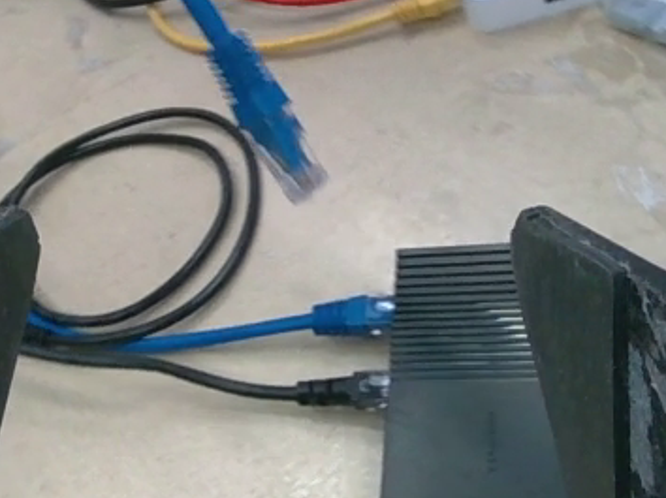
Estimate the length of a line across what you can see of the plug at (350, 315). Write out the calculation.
Physical size: about 3.1 cm
Endpoints: (311, 315), (394, 315)
Apparent size = 394 - 311 = 83 px
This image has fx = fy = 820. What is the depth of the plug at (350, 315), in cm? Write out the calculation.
Distance = focal length * physical size / apparent size = 820 * 3.1 / 83 = 30.6 cm
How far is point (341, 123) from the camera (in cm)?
38.6
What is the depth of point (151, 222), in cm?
38.3
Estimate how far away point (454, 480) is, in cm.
24.1
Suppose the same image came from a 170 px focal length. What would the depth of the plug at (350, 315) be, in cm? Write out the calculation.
Distance = focal length * physical size / apparent size = 170 * 3.1 / 83 = 6.3 cm
